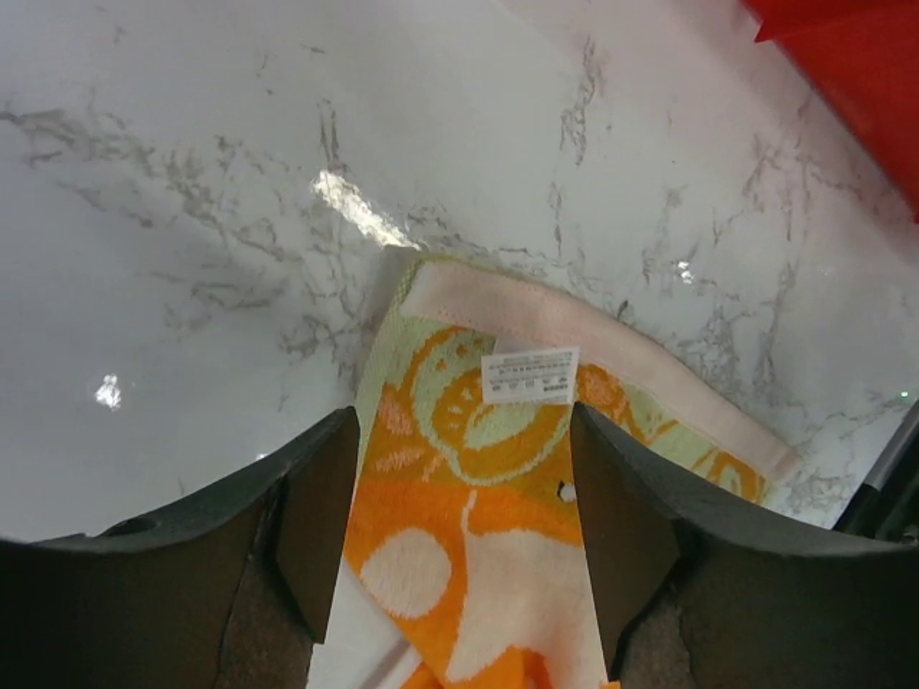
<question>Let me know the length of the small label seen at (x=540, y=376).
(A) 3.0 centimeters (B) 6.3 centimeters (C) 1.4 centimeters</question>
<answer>A</answer>
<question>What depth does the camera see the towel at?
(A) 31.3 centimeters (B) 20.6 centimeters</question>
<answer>B</answer>
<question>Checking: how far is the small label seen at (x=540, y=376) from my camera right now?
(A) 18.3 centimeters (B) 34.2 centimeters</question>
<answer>A</answer>
